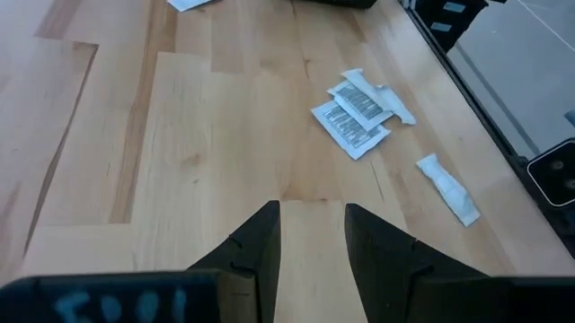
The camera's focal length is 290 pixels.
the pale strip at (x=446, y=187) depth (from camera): 23.4 cm
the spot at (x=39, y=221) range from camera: 14.8 cm
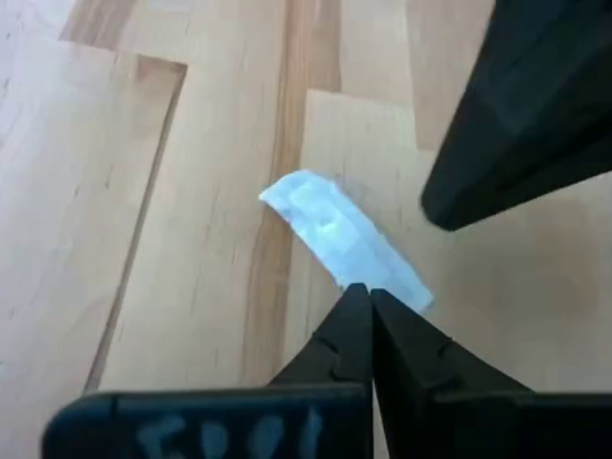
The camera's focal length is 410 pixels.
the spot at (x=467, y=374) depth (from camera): 6.1 cm
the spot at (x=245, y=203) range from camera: 13.1 cm
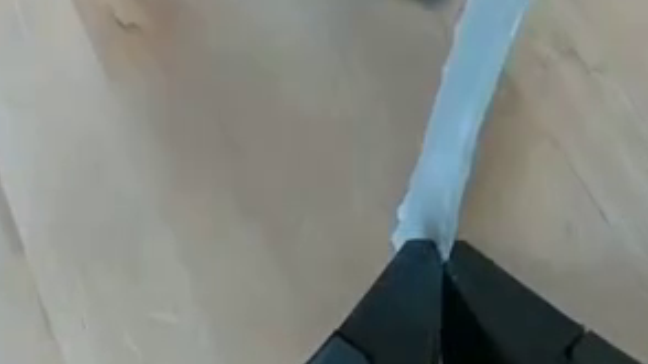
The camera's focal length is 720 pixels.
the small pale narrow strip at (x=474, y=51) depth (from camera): 11.0 cm
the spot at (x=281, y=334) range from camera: 12.9 cm
